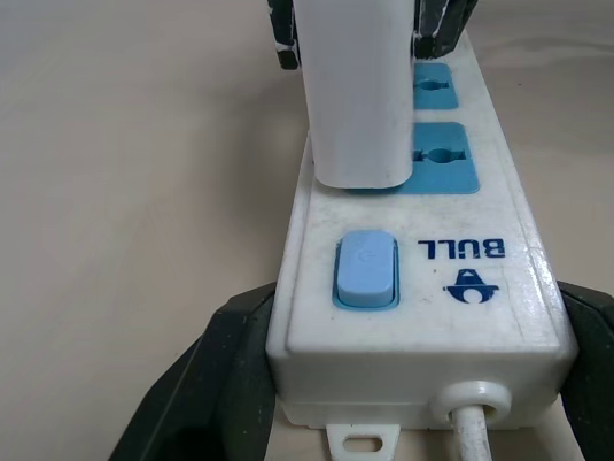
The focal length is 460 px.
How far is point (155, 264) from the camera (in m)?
0.137
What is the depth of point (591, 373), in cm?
7.9
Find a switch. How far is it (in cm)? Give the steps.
Position in the image: (364, 271)
Edge pixels: (337, 269), (396, 269)
Apparent size = 396 - 337 = 59 px
Actual size: about 1.1 cm
Distance from the camera = focal length * actual size / apparent size = 460 * 1.1 / 59 = 8.6 cm
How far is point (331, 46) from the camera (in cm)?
7.9
